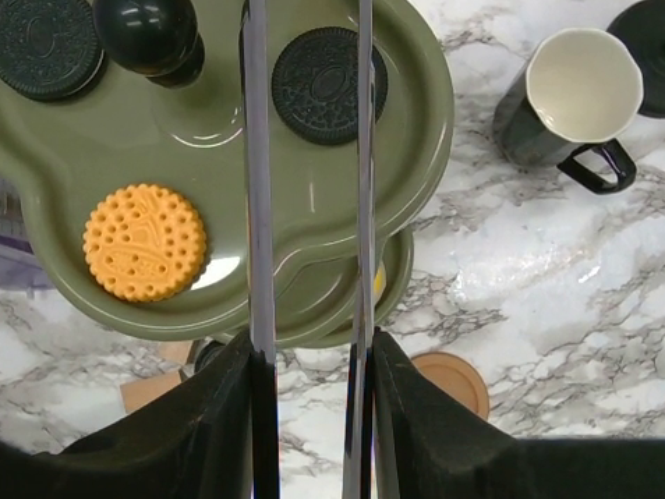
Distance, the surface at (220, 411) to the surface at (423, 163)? 14.7 cm
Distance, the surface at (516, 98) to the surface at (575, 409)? 26.8 cm
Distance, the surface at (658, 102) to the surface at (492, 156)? 15.6 cm
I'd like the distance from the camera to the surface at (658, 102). 48.5 cm
